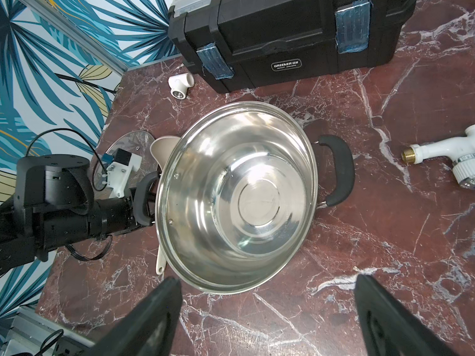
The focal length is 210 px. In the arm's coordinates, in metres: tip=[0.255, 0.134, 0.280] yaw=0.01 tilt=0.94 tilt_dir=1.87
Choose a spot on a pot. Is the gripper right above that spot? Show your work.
Pot: pixel (237, 204)
Spot straight below the gripper: (328, 272)
Offset right in the image ~ -0.166 m
Offset up in the image ~ 0.112 m
Image right, in the arm's axes = (cos(yaw), sin(yaw)) = (cos(0.01), sin(0.01)) = (1.000, 0.010)
Image up, in the arm's axes = (-sin(yaw), cos(yaw)) = (-0.010, 1.000)
Move = offset right * image right + offset up * image up = -0.166 * (1.000, 0.010) + 0.112 * (-0.010, 1.000) = (-0.167, 0.110) m
Goal = tip + move = (0.255, 0.134) + (-0.167, 0.110) = (0.088, 0.244) m
Distance to move = sqrt((-0.167)**2 + 0.110**2) = 0.200 m
Lined up (within 0.02 m)? 0.200 >= 0.02, so no
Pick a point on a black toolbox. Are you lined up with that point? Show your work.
Black toolbox: pixel (263, 36)
Spot straight below the gripper: (328, 272)
Offset right in the image ~ -0.058 m
Offset up in the image ~ 0.344 m
Image right, in the arm's axes = (cos(yaw), sin(yaw)) = (cos(0.01), sin(0.01)) = (1.000, 0.010)
Image up, in the arm's axes = (-sin(yaw), cos(yaw)) = (-0.010, 1.000)
Move = offset right * image right + offset up * image up = -0.058 * (1.000, 0.010) + 0.344 * (-0.010, 1.000) = (-0.061, 0.343) m
Goal = tip + move = (0.255, 0.134) + (-0.061, 0.343) = (0.194, 0.477) m
Distance to move = sqrt((-0.061)**2 + 0.343**2) = 0.348 m
Lined up (within 0.02 m)? 0.348 >= 0.02, so no
